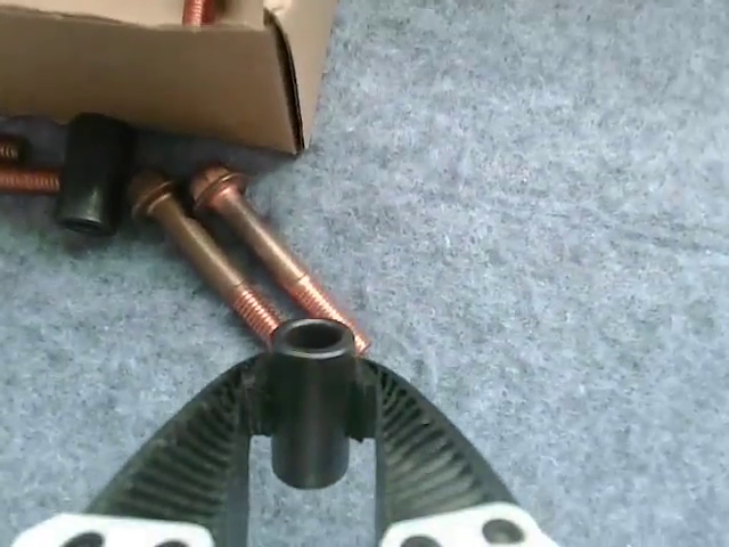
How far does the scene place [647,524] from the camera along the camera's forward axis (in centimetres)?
15.2

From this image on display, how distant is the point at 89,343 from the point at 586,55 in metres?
0.192

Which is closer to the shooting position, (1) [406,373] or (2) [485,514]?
(2) [485,514]

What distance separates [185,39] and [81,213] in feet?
0.214

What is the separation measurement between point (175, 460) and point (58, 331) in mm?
94

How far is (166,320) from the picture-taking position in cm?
16.1

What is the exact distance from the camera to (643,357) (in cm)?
16.3

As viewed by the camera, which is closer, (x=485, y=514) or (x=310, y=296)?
(x=485, y=514)

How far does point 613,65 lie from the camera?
184mm

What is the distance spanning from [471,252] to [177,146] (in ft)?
0.340

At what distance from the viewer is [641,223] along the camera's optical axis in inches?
6.77

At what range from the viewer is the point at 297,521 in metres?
0.149

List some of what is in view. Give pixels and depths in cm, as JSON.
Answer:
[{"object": "black sleeve", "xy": [306, 417], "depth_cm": 11.0}]

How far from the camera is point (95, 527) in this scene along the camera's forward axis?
71mm

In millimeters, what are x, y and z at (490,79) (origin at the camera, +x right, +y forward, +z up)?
(47, 182, 65)

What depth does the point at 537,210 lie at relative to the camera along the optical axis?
0.564ft

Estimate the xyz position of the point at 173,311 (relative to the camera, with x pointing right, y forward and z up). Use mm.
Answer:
(-57, 161, -15)
